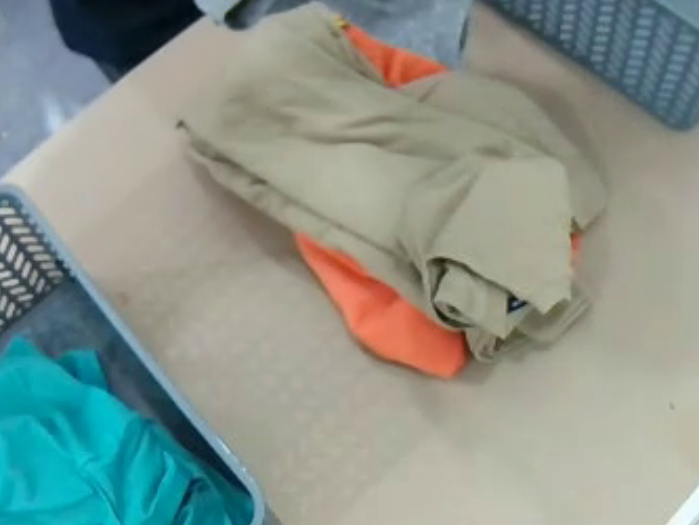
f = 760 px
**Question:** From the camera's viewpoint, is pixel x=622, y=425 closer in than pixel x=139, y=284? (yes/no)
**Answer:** yes

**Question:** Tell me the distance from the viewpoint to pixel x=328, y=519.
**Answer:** 19 inches

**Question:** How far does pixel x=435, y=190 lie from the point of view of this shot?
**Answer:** 19 inches

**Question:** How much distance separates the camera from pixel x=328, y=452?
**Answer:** 20 inches

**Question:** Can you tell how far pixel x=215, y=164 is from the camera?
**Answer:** 23 inches

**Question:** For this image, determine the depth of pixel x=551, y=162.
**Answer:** 20 inches

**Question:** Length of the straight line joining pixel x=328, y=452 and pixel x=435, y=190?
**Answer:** 8 inches

